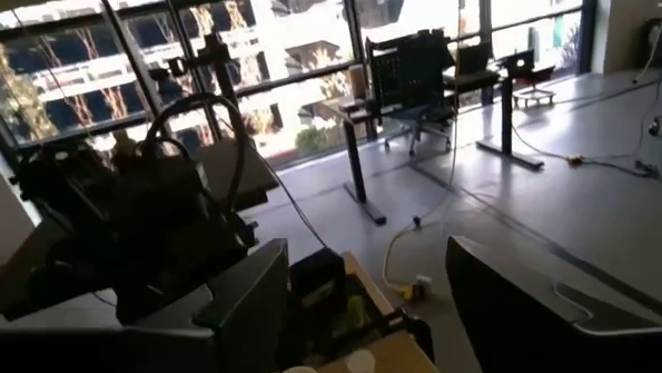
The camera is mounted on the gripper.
In the comparison between the surface at <644, 102> and the surface at <11, 275>, the closer to the camera is the surface at <11, 275>.
Of the surface at <361, 273> and the surface at <324, 243>, the lower depth value goes to the surface at <361, 273>.
The surface at <605, 231> appears at a camera distance of 6.5 ft.
From the look of it, the surface at <225, 302> is 0.2 ft from the camera.
The surface at <309, 198> lies at roughly 10.1 ft from the camera.
The distance from the surface at <644, 102> to the surface at <361, 273> is 13.8 ft.
